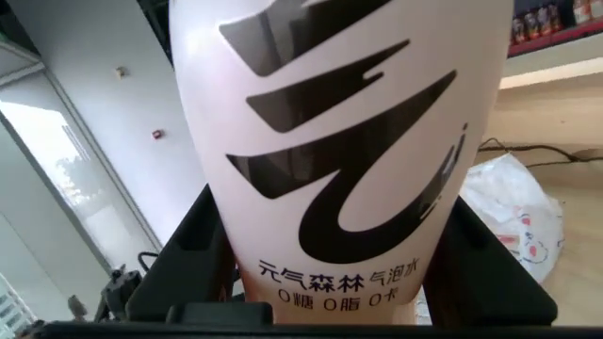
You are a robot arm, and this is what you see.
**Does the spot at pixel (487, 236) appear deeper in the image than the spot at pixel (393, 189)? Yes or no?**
yes

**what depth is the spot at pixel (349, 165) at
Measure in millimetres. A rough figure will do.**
57

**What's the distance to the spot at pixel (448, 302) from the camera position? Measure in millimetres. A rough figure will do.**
79

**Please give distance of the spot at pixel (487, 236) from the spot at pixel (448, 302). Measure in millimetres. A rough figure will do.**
21

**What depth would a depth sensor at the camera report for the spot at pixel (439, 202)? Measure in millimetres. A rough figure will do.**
67

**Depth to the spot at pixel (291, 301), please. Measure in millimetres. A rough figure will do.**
80

